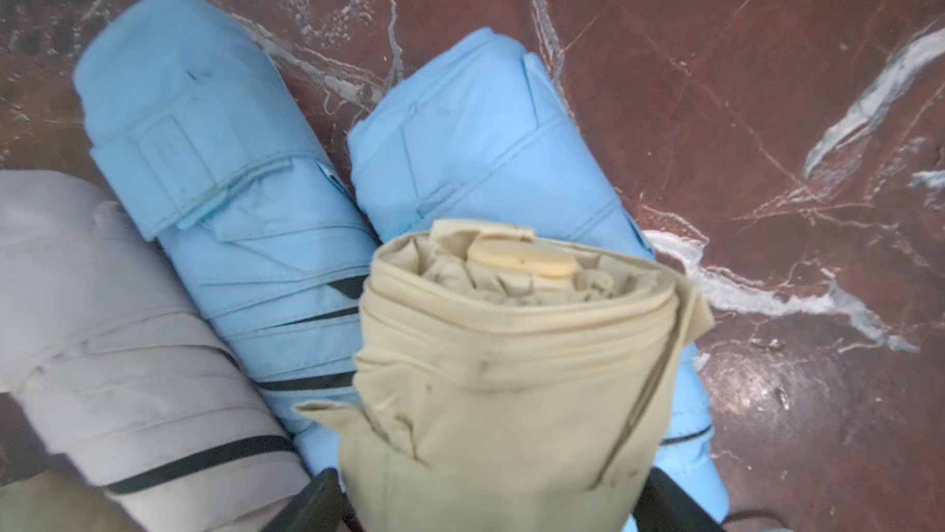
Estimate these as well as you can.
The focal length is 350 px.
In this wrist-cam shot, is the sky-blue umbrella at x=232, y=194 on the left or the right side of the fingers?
Easy: left.
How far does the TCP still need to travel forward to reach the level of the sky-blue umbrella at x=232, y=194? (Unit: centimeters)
4 centimeters ahead.
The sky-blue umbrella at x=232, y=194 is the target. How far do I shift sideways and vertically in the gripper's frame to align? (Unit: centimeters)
Move the gripper 8 centimeters left and 6 centimeters up.
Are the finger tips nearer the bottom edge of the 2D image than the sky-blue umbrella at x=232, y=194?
Yes.
